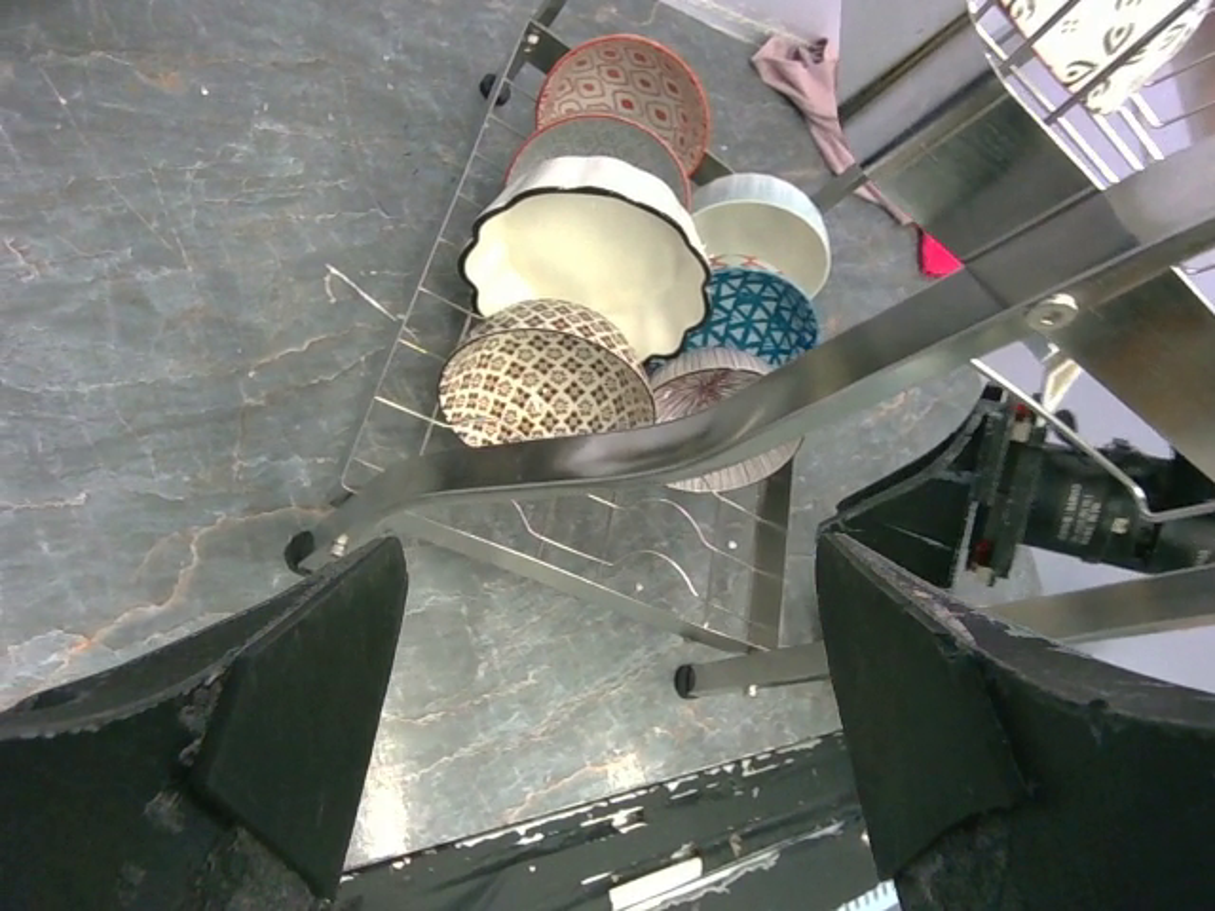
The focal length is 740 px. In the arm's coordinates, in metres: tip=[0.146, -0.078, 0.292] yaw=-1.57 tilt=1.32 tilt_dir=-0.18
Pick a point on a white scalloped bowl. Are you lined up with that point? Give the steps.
White scalloped bowl: pixel (579, 257)
Where the gripper would land, going straight down: (289, 672)
Offset right in the picture ≈ 0.102 m
Offset up in the picture ≈ 0.225 m
Picture right, in the arm's axes = (cos(yaw), sin(yaw)) = (cos(-1.57), sin(-1.57)) = (0.001, -1.000)
Picture up, in the arm's axes = (-sin(yaw), cos(yaw)) = (1.000, 0.001)
Move = offset right × picture right + offset up × picture up = 0.102 × (0.001, -1.000) + 0.225 × (1.000, 0.001) = (0.225, -0.102) m
New position = tip + move = (0.146, -0.078) + (0.225, -0.102) = (0.371, -0.180) m
Length of the move = √(0.225² + (-0.102)²) = 0.247 m
Lined up (within 0.02 m)? 0.247 ≥ 0.02, so no
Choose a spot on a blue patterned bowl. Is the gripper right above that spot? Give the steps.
Blue patterned bowl: pixel (760, 316)
Where the gripper would land, going straight down: (289, 672)
Offset right in the picture ≈ 0.230 m
Offset up in the picture ≈ 0.224 m
Picture right, in the arm's axes = (cos(yaw), sin(yaw)) = (cos(-1.57), sin(-1.57)) = (0.001, -1.000)
Picture up, in the arm's axes = (-sin(yaw), cos(yaw)) = (1.000, 0.001)
Move = offset right × picture right + offset up × picture up = 0.230 × (0.001, -1.000) + 0.224 × (1.000, 0.001) = (0.224, -0.230) m
New position = tip + move = (0.146, -0.078) + (0.224, -0.230) = (0.370, -0.308) m
Length of the move = √(0.224² + (-0.230)²) = 0.321 m
Lined up (within 0.02 m)? 0.321 ≥ 0.02, so no
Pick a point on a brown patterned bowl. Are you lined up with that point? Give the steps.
Brown patterned bowl: pixel (542, 376)
Where the gripper would land, going straight down: (289, 672)
Offset right in the picture ≈ 0.090 m
Offset up in the picture ≈ 0.153 m
Picture right, in the arm's axes = (cos(yaw), sin(yaw)) = (cos(-1.57), sin(-1.57)) = (0.001, -1.000)
Picture up, in the arm's axes = (-sin(yaw), cos(yaw)) = (1.000, 0.001)
Move = offset right × picture right + offset up × picture up = 0.090 × (0.001, -1.000) + 0.153 × (1.000, 0.001) = (0.153, -0.090) m
New position = tip + move = (0.146, -0.078) + (0.153, -0.090) = (0.299, -0.168) m
Length of the move = √(0.153² + (-0.090)²) = 0.178 m
Lined up (within 0.02 m)? 0.178 ≥ 0.02, so no
